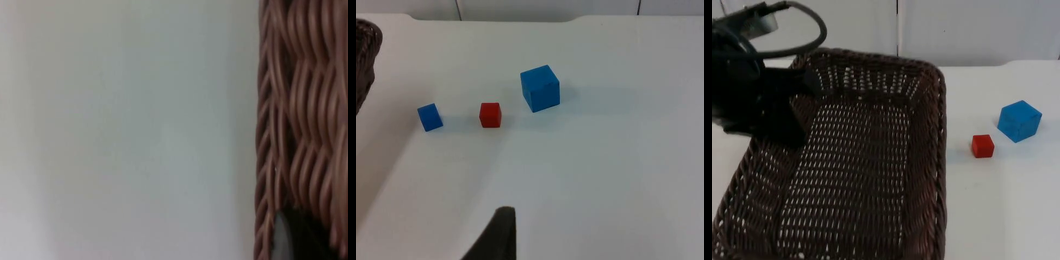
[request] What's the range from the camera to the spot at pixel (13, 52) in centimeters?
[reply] 23.6 cm
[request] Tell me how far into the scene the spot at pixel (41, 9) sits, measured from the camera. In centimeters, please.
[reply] 23.4 cm
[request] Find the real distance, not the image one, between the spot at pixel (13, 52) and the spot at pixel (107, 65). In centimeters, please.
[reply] 5.9 cm
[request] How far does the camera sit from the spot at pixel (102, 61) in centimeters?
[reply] 24.5 cm
